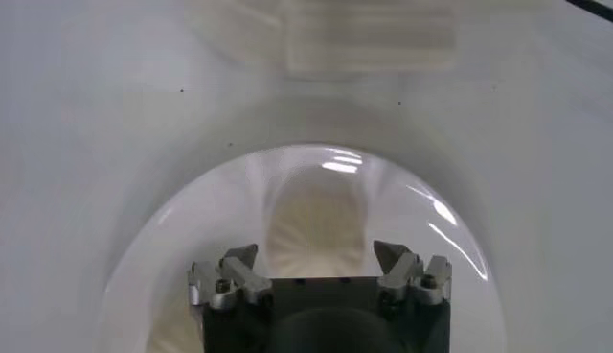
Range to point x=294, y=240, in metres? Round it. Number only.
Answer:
0.26
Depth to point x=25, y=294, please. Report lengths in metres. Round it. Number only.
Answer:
0.24
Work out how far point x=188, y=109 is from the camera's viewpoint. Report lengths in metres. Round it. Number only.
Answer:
0.26
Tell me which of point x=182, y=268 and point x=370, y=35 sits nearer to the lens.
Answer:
point x=182, y=268
